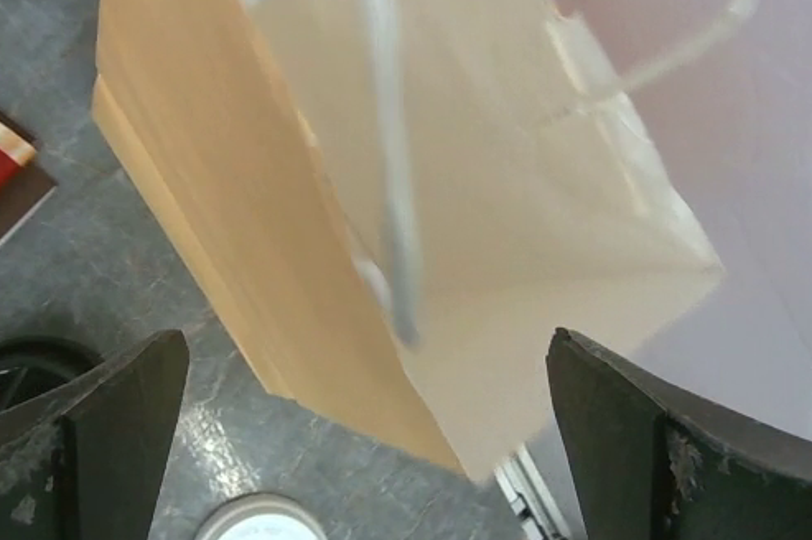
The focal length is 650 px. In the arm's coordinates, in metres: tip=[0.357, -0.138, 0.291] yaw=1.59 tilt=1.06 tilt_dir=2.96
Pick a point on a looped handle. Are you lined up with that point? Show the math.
Looped handle: at (394, 292)
Where the gripper would land if lowered straight down: (217, 354)
Offset right in the image ~ 0.011 m
Offset up in the image ~ 0.013 m
Image right, in the arm's axes = (cos(yaw), sin(yaw)) = (cos(1.59), sin(1.59)) = (-0.019, 1.000)
Image up, in the arm's axes = (-sin(yaw), cos(yaw)) = (-1.000, -0.019)
Move = offset right * image right + offset up * image up = 0.011 * (-0.019, 1.000) + 0.013 * (-1.000, -0.019) = (-0.013, 0.011) m
Target = tip + move = (0.357, -0.138) + (-0.013, 0.011) = (0.344, -0.127) m
Length of the move = sqrt((-0.013)**2 + 0.011**2) = 0.017 m
Lined up (within 0.02 m)? 0.017 < 0.02, so yes
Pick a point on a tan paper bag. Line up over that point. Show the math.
Tan paper bag: at (236, 112)
Where the gripper would land if lowered straight down: (217, 354)
Offset right in the image ~ -0.026 m, after correcting for the viewing angle (in raw pixels, the point is right of the landing spot)
Offset up in the image ~ 0.071 m
Image right, in the arm's axes = (cos(yaw), sin(yaw)) = (cos(1.59), sin(1.59)) = (-0.019, 1.000)
Image up, in the arm's axes = (-sin(yaw), cos(yaw)) = (-1.000, -0.019)
Move = offset right * image right + offset up * image up = -0.026 * (-0.019, 1.000) + 0.071 * (-1.000, -0.019) = (-0.071, -0.027) m
Target = tip + move = (0.357, -0.138) + (-0.071, -0.027) = (0.286, -0.165) m
Length of the move = sqrt((-0.071)**2 + (-0.027)**2) = 0.076 m
Lined up before the move (within 0.02 m)? 0.076 >= 0.02, so no
